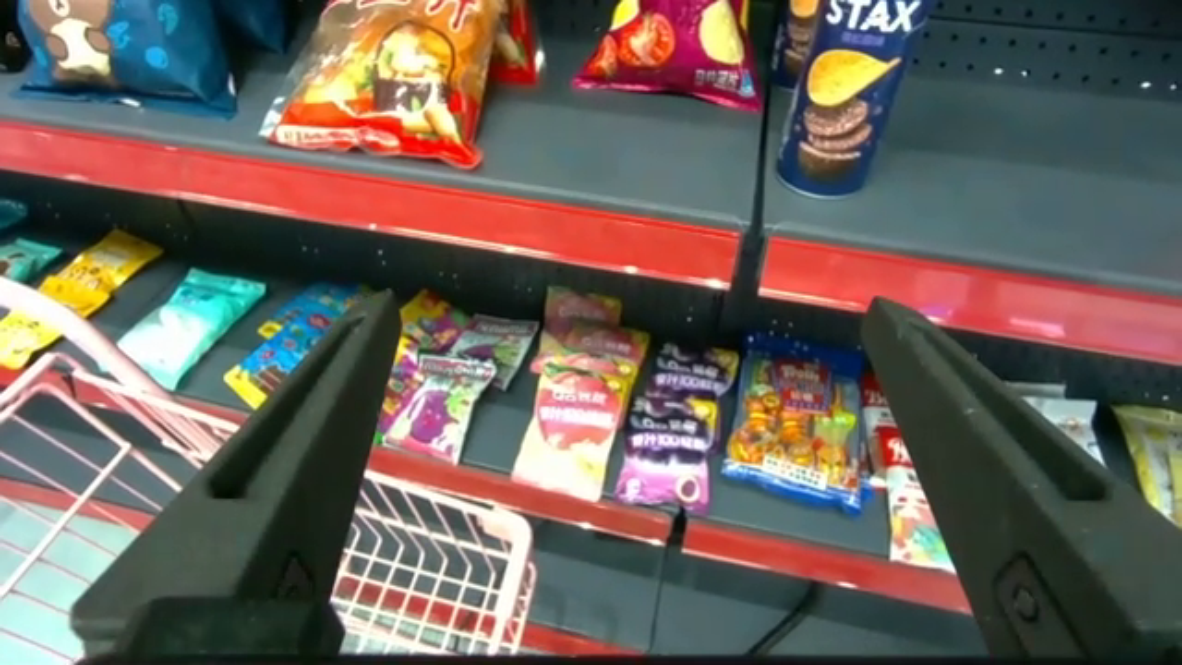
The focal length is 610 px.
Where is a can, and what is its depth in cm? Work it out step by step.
Pixel: (868, 28)
Edges: (804, 75), (891, 105)
Apparent span = √((891 − 804)² + (105 − 75)²) = 92 px
Physical span ≈ 5.9 cm
Distance from the camera = focal length × physical span ÷ apparent span = 610 × 5.9 ÷ 92 = 39.1 cm
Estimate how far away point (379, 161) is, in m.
0.457
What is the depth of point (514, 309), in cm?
93.6
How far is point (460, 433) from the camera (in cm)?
74.8
